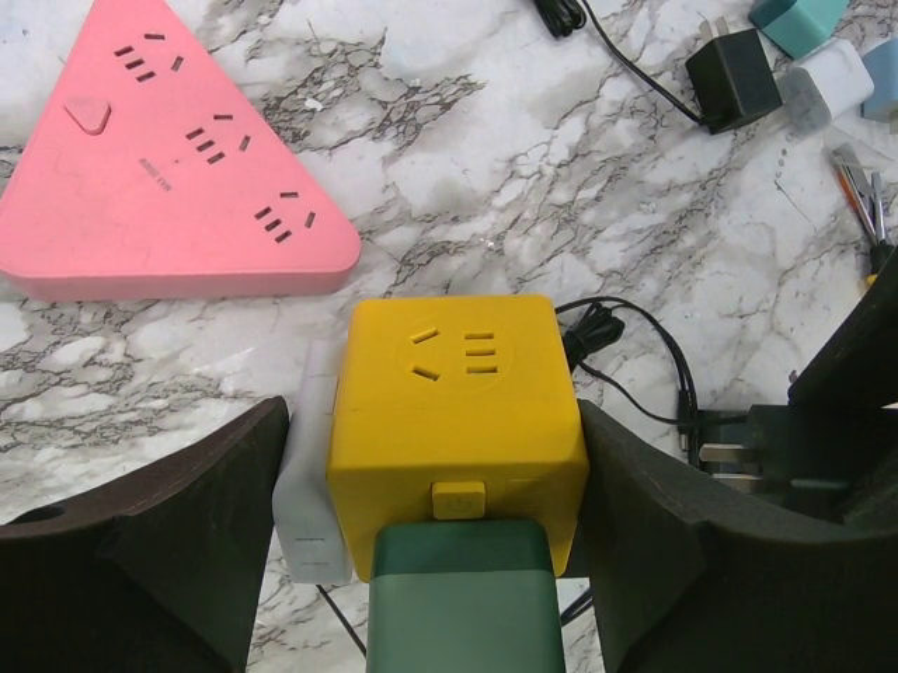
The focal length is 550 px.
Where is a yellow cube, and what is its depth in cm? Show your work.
Position in the image: (456, 417)
Opposite edges: (332, 440), (581, 433)
Size in the image = sqrt((581 - 332)^2 + (440 - 433)^2) = 249 px
Physical size: about 5.6 cm
Depth = focal length * physical size / size in the image = 550 * 5.6 / 249 = 12.4 cm
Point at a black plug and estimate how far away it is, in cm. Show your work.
Position in the image: (731, 76)
Opposite edges: (717, 33), (747, 124)
Size in the image = sqrt((747 - 717)^2 + (124 - 33)^2) = 96 px
Physical size: about 5.4 cm
Depth = focal length * physical size / size in the image = 550 * 5.4 / 96 = 30.9 cm
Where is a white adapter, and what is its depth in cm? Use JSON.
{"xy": [306, 525], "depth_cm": 13.0}
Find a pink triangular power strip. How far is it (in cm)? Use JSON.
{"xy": [155, 188], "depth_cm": 21.4}
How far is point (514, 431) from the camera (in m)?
0.122
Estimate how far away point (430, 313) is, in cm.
15.4
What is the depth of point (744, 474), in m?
0.170
